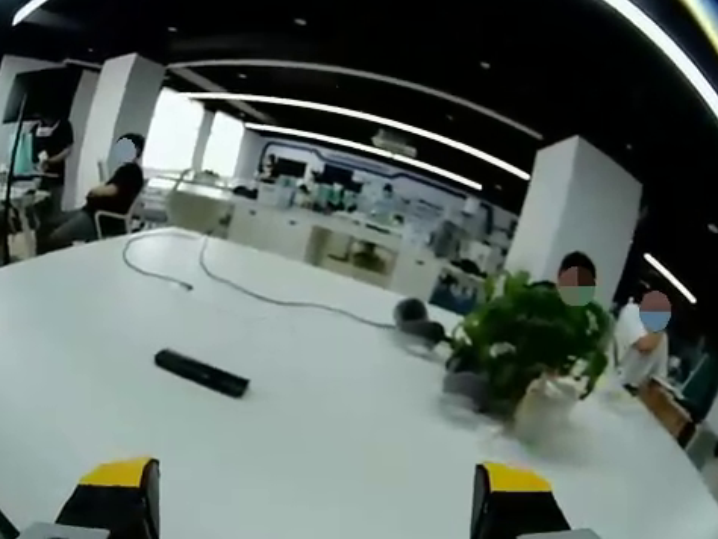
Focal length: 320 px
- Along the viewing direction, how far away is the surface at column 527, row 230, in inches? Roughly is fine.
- Maybe 124 inches.
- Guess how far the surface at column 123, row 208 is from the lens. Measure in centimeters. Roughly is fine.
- Roughly 183 centimeters.
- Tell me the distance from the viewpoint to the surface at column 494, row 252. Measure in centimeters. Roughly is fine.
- It's roughly 349 centimeters from the lens.
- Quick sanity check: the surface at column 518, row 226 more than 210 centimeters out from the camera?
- yes
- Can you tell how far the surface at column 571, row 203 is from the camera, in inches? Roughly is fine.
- About 97 inches.
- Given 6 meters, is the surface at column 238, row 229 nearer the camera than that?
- yes
